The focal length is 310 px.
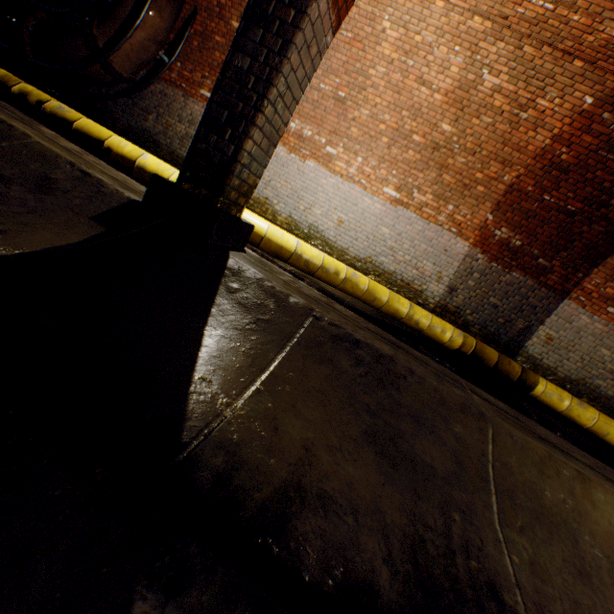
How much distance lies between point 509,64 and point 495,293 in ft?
13.0

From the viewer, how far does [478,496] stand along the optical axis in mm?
1450

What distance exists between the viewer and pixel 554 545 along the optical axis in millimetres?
1405

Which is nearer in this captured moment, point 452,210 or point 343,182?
point 452,210

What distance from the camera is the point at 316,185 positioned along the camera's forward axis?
277 inches

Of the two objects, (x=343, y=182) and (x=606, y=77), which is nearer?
(x=606, y=77)

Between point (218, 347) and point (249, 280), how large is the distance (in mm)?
631

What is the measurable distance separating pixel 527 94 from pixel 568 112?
70 centimetres

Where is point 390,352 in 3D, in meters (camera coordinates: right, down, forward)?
(0.57, 0.31, 2.08)

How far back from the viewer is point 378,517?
3.65 ft

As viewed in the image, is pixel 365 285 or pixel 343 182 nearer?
pixel 365 285

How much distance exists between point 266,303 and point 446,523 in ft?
4.58

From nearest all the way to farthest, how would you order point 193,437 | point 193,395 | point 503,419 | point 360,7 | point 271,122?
point 193,437 < point 193,395 < point 503,419 < point 271,122 < point 360,7

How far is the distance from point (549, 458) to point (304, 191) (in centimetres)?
656

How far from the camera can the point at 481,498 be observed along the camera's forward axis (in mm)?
1448

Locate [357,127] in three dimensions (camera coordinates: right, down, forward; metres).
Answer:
(1.08, -3.85, 6.56)

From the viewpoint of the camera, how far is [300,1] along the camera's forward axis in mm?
2002

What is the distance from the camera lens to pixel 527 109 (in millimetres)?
5184

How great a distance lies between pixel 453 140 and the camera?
6.00 meters

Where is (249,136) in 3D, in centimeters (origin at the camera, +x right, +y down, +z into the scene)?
(-41, -122, 219)

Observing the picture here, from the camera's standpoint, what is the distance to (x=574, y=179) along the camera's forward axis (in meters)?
5.51

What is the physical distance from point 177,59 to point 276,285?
27.3 ft

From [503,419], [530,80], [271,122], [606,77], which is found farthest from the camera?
[530,80]
